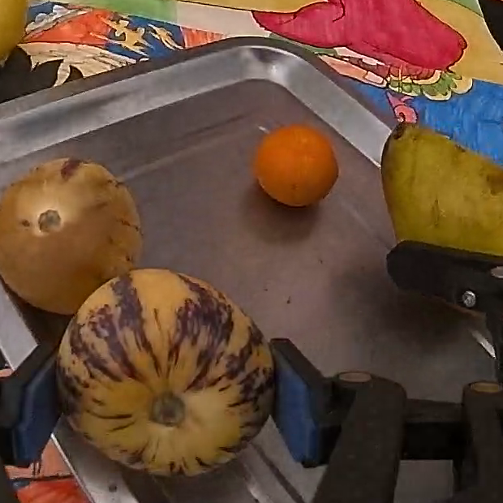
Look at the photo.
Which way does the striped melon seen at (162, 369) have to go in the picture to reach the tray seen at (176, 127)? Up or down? up
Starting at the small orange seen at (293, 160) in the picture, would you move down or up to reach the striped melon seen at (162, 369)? down
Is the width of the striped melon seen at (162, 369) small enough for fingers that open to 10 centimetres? yes
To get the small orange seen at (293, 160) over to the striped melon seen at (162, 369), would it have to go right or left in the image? left
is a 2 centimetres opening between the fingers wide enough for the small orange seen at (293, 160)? no
